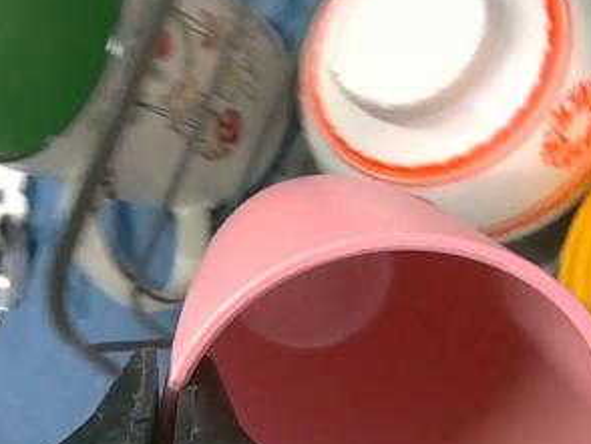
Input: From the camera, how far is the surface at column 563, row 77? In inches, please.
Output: 9.4
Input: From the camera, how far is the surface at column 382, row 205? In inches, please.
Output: 5.6
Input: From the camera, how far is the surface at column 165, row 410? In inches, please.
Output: 4.5
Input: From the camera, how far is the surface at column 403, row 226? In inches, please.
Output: 4.9
